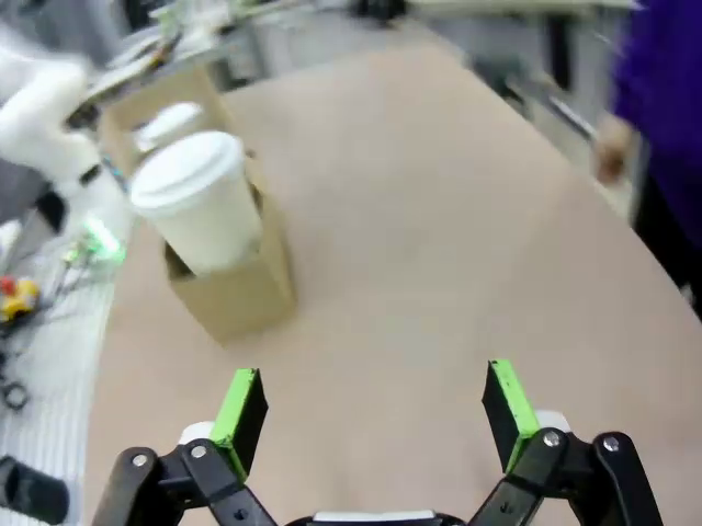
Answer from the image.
| larger camera distance the cup seen at x=201, y=198 or point x=388, y=192 | Point x=388, y=192 |
| the carrier seen at x=235, y=286 range from camera | 31.8cm |
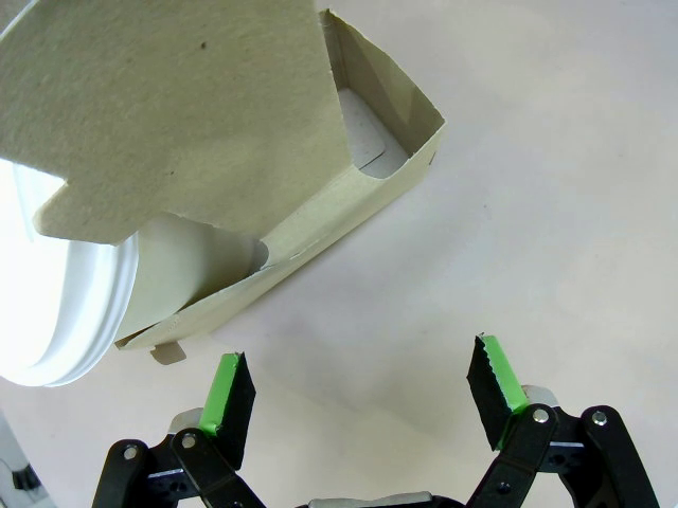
| point x=296, y=483 range from camera | 23.7cm |
